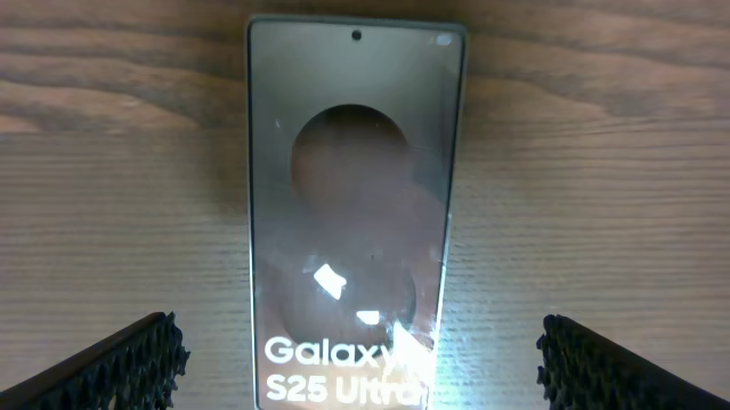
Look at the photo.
Looking down the gripper's axis, the fingertips are behind the phone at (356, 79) by 6.4 cm.
In the tool frame, the up-or-down offset from the tool line to the phone is 5.5 cm up.
